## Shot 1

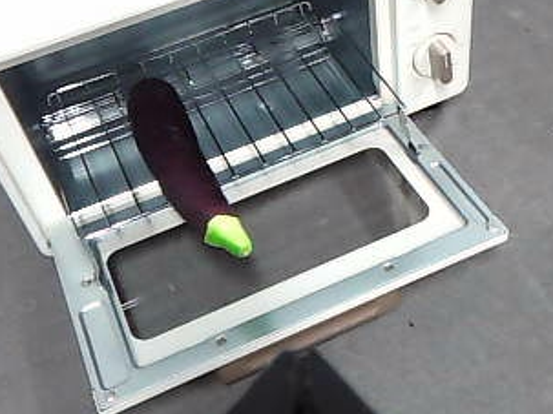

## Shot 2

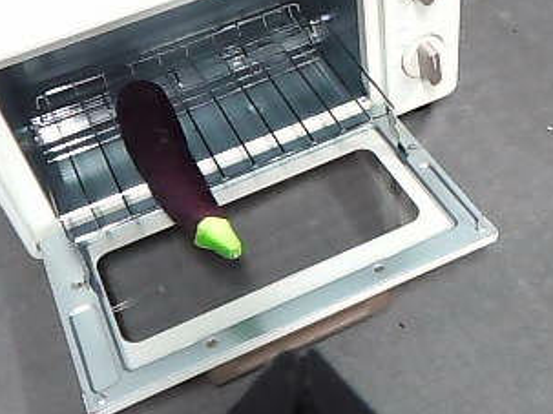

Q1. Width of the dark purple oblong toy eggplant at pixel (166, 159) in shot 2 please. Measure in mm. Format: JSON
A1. {"estimate_mm": 33}

